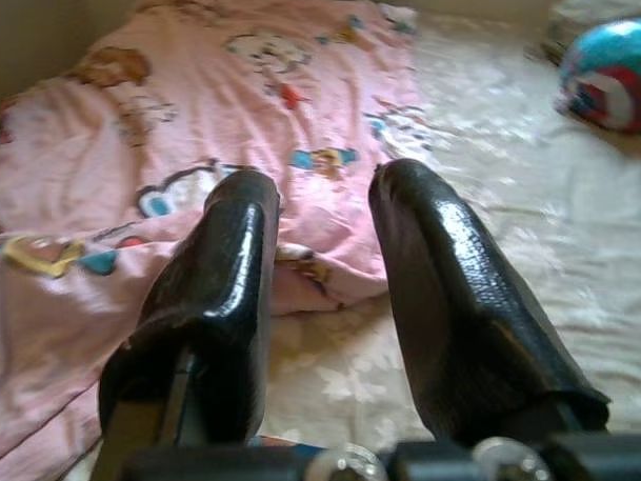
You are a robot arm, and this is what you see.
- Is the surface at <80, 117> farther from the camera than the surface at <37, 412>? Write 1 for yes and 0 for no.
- 1
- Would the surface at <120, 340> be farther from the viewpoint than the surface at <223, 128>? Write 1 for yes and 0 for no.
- 0
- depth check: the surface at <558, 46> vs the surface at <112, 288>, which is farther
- the surface at <558, 46>
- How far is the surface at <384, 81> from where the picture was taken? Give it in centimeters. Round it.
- 82 centimetres
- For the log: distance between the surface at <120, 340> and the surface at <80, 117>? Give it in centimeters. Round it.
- 41 centimetres
